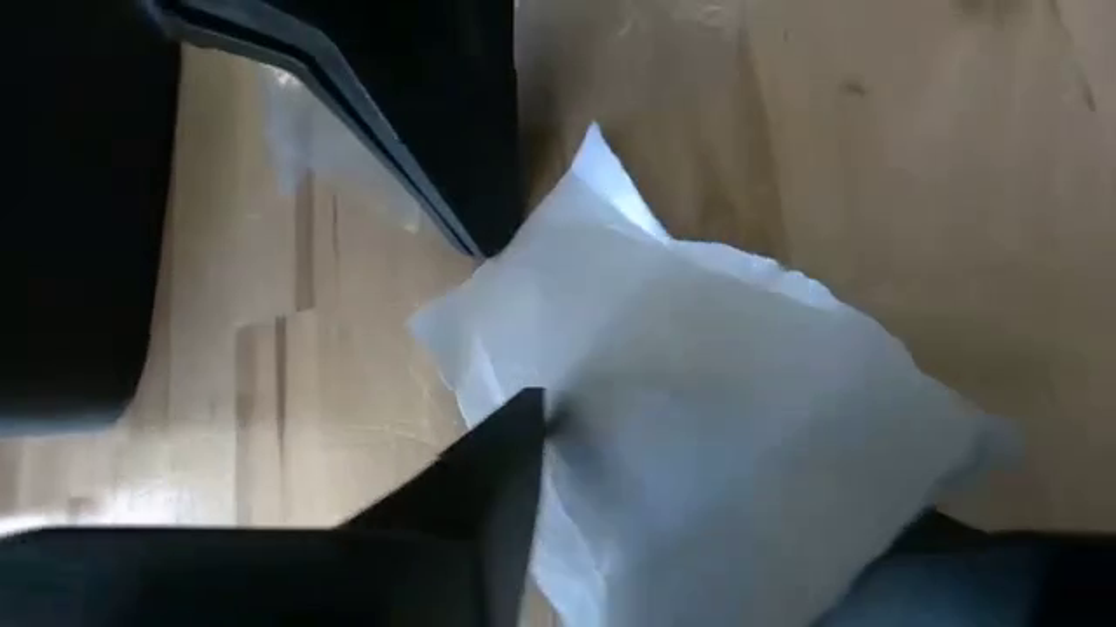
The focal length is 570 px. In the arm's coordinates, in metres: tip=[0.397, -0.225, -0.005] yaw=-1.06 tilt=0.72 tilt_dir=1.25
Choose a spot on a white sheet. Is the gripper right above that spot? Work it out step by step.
White sheet: at (733, 418)
Spot straight below the gripper: (614, 416)
Error right in the picture: about 0.026 m
Error up in the picture: about -0.001 m
Picture right, in the arm's axes = (cos(yaw), sin(yaw)) = (cos(-1.06), sin(-1.06)) = (0.489, -0.872)
Picture up, in the arm's axes = (-sin(yaw), cos(yaw)) = (0.872, 0.489)
Move = error right * picture right + error up * picture up = 0.026 * (0.489, -0.872) + (-0.001) * (0.872, 0.489) = (0.012, -0.023) m
Target = tip + move = (0.397, -0.225) + (0.012, -0.023) = (0.409, -0.248) m
Distance to move = sqrt(0.012^2 + (-0.023)^2) = 0.026 m
Lined up (within 0.02 m)? 0.026 >= 0.02, so no
